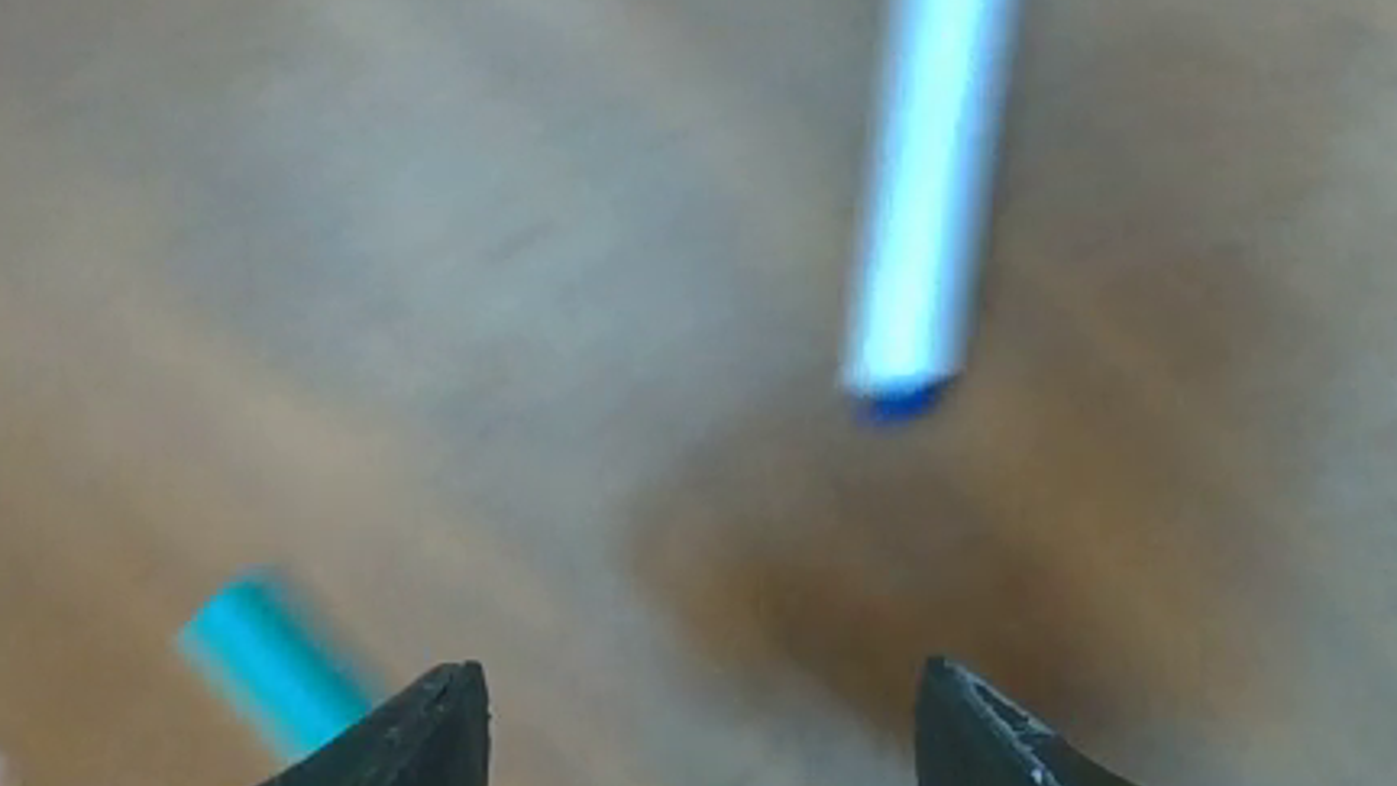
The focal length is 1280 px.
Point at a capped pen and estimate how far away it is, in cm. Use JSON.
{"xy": [949, 101], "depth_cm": 14.1}
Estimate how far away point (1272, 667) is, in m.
0.154
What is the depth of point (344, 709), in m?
0.197
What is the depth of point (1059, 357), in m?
0.151
